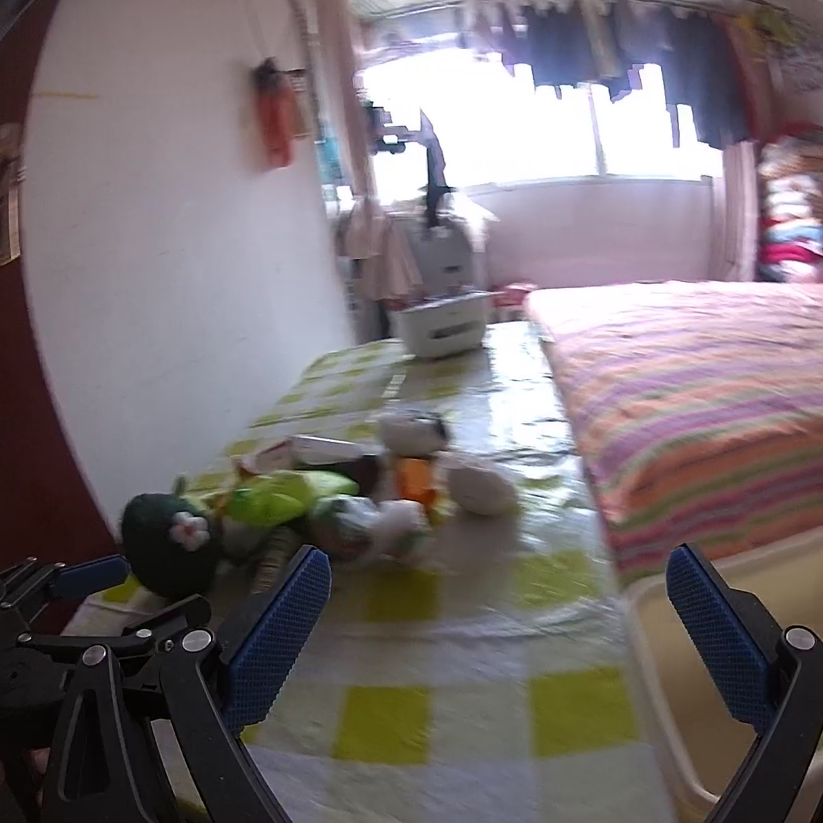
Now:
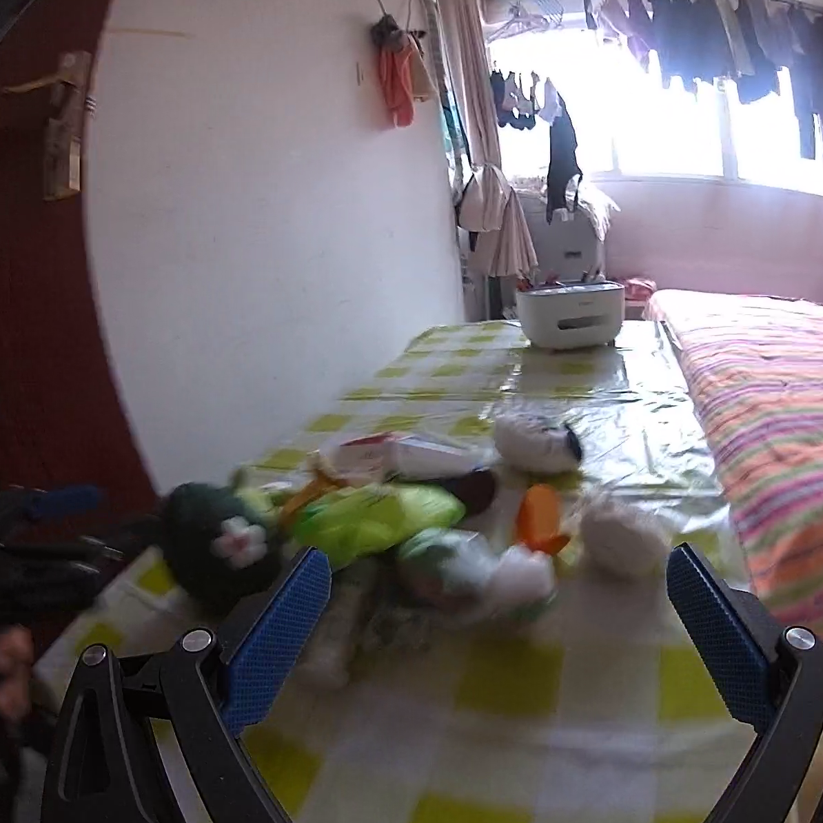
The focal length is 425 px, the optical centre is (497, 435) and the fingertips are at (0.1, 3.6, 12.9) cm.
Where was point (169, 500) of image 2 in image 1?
[125, 512]
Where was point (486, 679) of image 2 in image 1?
[386, 602]
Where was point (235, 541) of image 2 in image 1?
[185, 528]
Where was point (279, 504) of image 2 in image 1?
[214, 505]
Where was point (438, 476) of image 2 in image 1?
[333, 462]
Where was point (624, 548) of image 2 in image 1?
[481, 494]
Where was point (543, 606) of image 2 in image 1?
[416, 536]
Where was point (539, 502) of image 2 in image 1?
[413, 470]
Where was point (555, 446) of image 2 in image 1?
[425, 430]
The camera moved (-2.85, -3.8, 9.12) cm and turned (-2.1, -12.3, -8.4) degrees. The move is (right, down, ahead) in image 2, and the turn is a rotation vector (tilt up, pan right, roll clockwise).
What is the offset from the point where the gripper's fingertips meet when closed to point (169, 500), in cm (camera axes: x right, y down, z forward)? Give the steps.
In image 1: (125, 512)
Lens distortion: too large to triangulate
Depth ≈ 24.1 cm
Right of the camera ≈ -24.1 cm
Down from the camera ≈ 4.7 cm
Offset = (right, down, depth) - fingertips = (-24.1, 4.7, 24.1) - (0.1, 3.6, 12.9) = (-24.2, 1.1, 11.2) cm
Is that point where the fingertips would close? no
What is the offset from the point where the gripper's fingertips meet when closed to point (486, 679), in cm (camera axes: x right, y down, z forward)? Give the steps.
In image 1: (386, 602)
Lens distortion: too large to triangulate
Depth ≈ 21.7 cm
Right of the camera ≈ -0.6 cm
Down from the camera ≈ 14.1 cm
Offset = (right, down, depth) - fingertips = (-0.6, 14.1, 21.7) - (0.1, 3.6, 12.9) = (-0.7, 10.5, 8.8) cm
Is that point where the fingertips would close? no
